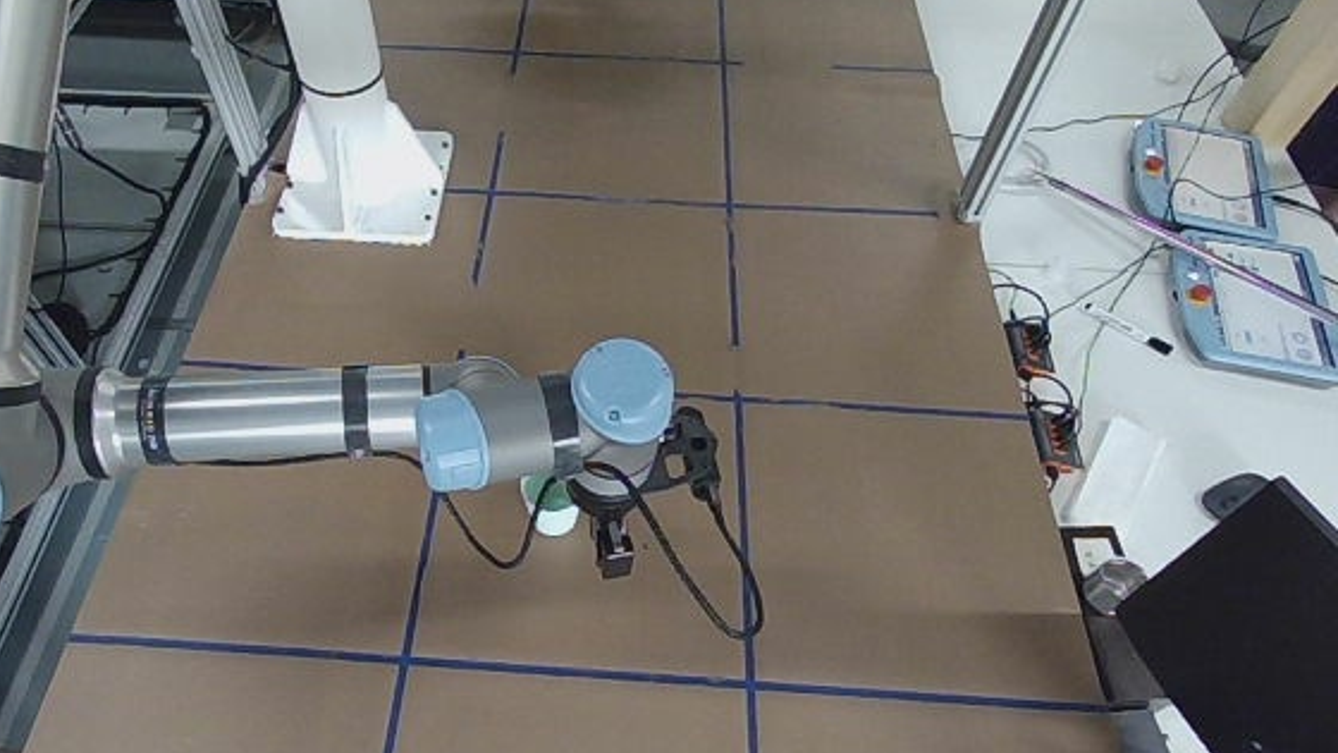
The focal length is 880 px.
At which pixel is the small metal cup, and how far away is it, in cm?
(1109, 584), 108.8 cm
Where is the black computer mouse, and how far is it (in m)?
(1219, 498), 1.218 m
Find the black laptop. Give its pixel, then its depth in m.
(1236, 641), 0.841 m
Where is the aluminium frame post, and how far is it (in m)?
(1050, 58), 1.185 m
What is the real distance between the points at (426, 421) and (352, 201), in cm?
84.0
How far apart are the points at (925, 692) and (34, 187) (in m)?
0.984
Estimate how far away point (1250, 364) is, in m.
1.379
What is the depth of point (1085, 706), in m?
0.987
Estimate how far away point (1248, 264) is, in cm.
149.2
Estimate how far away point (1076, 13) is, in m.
1.125
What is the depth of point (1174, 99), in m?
1.794
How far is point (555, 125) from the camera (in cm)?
158.8
